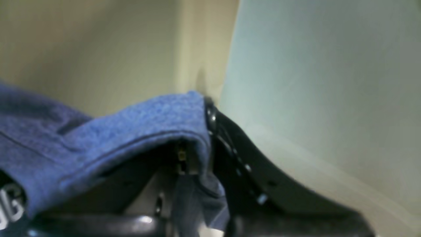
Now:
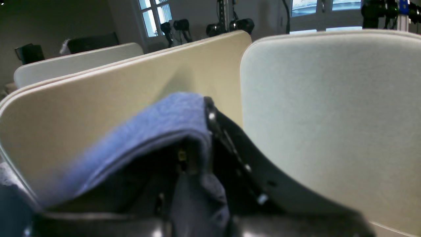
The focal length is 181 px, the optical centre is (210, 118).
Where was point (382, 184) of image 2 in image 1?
[345, 124]
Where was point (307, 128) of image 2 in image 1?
[296, 60]
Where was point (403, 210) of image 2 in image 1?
[353, 149]
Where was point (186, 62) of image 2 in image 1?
out of view
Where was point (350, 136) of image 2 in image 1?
[336, 73]
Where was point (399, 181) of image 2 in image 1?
[361, 122]
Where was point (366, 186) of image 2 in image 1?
[330, 126]
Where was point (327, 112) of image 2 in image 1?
[323, 43]
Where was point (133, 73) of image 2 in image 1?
out of view
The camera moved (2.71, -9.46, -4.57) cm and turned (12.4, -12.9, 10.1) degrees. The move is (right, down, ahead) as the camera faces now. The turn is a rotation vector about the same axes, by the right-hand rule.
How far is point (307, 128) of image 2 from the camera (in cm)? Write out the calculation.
Same point in image 1: (296, 60)
Lens distortion: small
Corrected for the turn = (296, 60) rotated by (-12.4, 12.9, -10.1) degrees = (336, 77)
Disparity in y = 77 - 128 = -51 px
Pixels from centre = 77 - 118 = -41 px
Depth = (focal length · move down - pixels from centre · move ahead) / disparity = (181 · (-9.46) - (-41) · (-4.57)) / (-51) = (-1712.26 - 187.37) / (-51) = -1899.63 / (-51) = 37.2 cm
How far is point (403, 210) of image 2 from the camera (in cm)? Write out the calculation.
Same point in image 1: (353, 149)
Lens distortion: too large to triangulate
Estimated depth ≈ 32.5 cm
